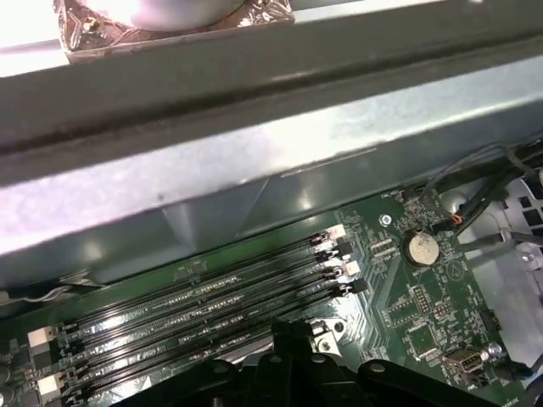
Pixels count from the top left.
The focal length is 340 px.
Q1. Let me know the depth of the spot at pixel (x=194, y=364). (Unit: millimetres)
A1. approx. 170 millimetres

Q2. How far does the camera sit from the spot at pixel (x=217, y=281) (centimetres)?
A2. approx. 18.1 centimetres

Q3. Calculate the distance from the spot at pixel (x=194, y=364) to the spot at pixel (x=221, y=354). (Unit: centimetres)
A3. approx. 1.4 centimetres

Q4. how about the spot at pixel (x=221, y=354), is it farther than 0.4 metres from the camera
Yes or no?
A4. no

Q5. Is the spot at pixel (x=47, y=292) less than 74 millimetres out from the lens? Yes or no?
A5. no

